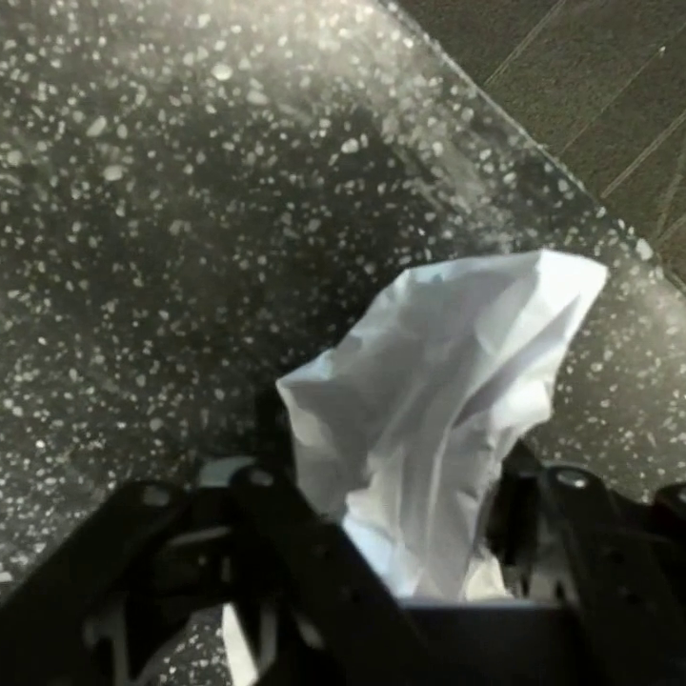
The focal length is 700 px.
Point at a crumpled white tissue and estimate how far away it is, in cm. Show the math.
Position in the image: (446, 371)
Edge pixels: (331, 348), (519, 439)
Apparent size = sqrt((519 - 331)^2 + (439 - 348)^2) = 209 px
Physical size ≈ 4.5 cm
Distance from the camera = focal length * physical size / apparent size = 700 * 4.5 / 209 = 15.1 cm
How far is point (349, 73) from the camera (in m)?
0.146
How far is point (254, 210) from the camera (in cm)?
15.6
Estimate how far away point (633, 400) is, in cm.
16.6
